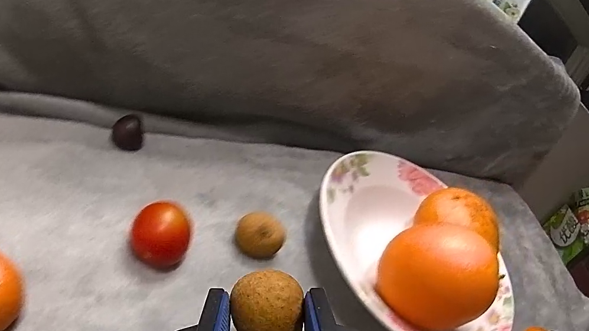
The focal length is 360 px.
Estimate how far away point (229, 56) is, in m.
0.223
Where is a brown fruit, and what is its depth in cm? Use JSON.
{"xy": [267, 308], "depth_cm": 11.6}
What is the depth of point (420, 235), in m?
0.192
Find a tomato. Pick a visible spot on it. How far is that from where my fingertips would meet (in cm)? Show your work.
Where the fingertips would meet: at (266, 300), depth ≈ 13.1 cm
Tomato: at (160, 234), depth ≈ 17.0 cm
Ahead = object depth - fingertip depth = 17.0 - 13.1 = 3.9 cm
Right of the fingertips ≈ -5.1 cm
Down from the fingertips ≈ -2.1 cm
Total distance = √(ahead² + right² + down²) = √(3.9² + (-5.1)² + (-2.1)²) = 6.8 cm
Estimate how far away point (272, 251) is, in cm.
20.6
